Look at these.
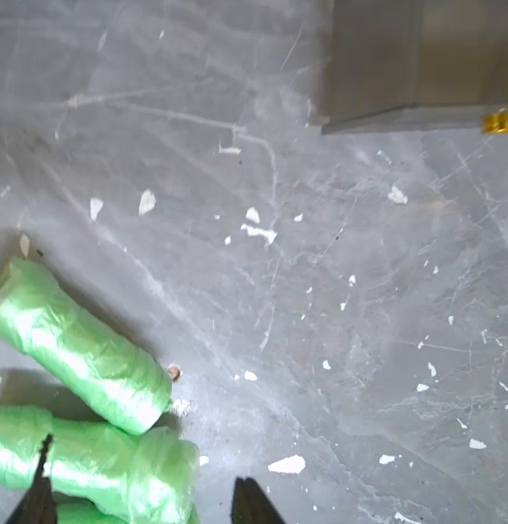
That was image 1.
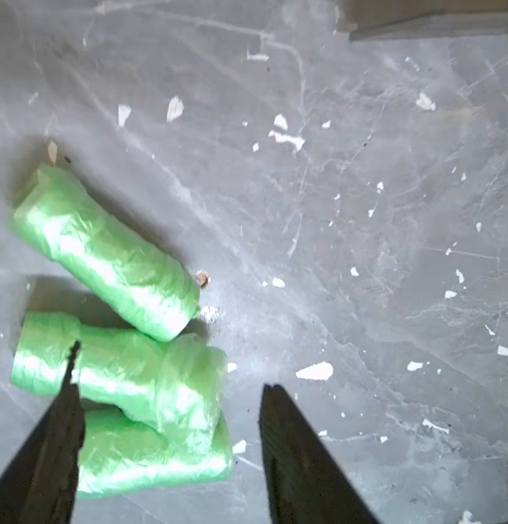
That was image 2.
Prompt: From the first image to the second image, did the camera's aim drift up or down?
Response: down

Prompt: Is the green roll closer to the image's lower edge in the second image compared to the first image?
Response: no

